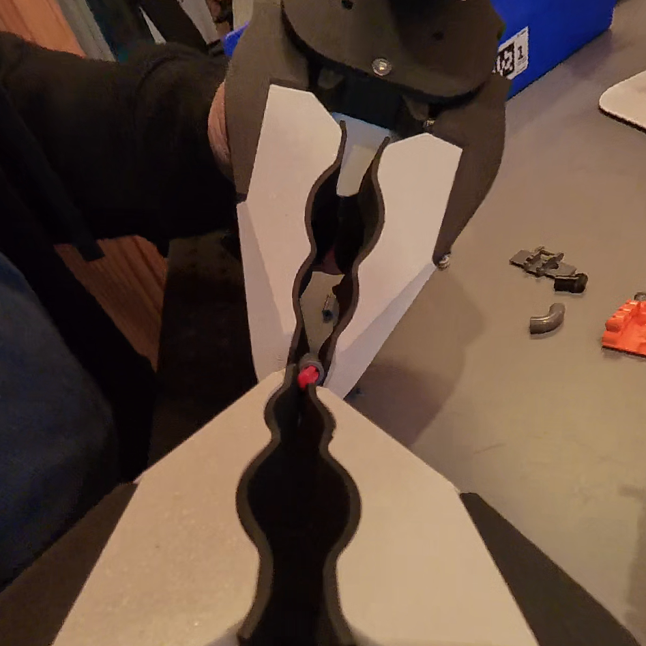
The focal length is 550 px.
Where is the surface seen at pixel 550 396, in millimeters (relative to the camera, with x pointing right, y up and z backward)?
(109, -38, -266)

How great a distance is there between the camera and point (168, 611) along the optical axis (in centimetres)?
6.5

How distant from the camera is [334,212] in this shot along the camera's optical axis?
0.228 metres

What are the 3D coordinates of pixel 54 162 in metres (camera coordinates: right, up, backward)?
(-0.157, 0.088, -0.341)

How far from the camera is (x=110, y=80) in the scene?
33.3 centimetres

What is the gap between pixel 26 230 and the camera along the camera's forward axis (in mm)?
280

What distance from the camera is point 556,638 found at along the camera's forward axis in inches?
2.51

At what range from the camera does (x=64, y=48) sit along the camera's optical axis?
2.418ft

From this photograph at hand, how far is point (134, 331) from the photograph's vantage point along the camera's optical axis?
814 mm

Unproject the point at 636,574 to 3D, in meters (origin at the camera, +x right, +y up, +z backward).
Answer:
(0.116, -0.094, -0.191)

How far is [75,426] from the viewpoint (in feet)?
0.823

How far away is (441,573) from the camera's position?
73 millimetres
